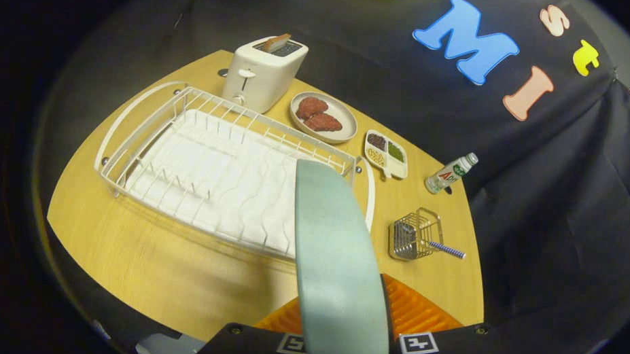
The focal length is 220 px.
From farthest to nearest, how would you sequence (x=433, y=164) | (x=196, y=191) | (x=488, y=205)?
(x=488, y=205) → (x=433, y=164) → (x=196, y=191)

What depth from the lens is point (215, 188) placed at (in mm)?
354

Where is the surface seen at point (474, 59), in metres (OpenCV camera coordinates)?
(0.517, -0.498, 0.525)

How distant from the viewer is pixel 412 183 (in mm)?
608

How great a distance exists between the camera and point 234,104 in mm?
387

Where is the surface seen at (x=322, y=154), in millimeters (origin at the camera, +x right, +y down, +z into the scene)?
(15, -58, 498)

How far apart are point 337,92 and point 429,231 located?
0.619 m

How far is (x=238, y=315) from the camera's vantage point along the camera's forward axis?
0.242 meters

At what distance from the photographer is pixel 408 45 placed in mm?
566

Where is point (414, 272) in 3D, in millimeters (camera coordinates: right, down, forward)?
(208, 242, 409)

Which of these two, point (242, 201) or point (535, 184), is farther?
point (535, 184)

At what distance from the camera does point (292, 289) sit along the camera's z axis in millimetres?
300

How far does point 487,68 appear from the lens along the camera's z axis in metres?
0.529

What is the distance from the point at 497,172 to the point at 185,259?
1280 millimetres

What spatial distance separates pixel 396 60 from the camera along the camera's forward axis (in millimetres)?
618

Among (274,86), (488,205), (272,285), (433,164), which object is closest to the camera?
(272,285)

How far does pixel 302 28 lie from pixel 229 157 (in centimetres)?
55.6

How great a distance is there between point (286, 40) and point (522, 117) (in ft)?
3.176

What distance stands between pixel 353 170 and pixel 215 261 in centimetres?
30.1

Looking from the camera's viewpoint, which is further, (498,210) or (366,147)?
(498,210)

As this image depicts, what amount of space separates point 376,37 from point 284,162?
0.555 metres

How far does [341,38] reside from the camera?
0.594 metres

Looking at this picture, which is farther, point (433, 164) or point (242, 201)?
point (433, 164)
